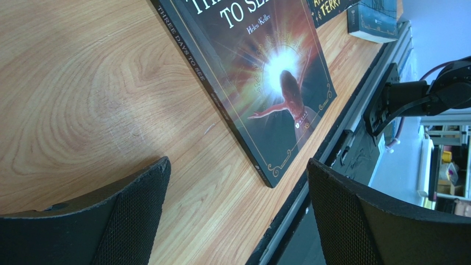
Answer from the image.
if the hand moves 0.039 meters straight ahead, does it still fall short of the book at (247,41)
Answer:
Yes
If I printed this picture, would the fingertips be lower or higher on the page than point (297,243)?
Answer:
Higher
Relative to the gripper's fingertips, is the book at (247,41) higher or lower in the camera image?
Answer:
Higher
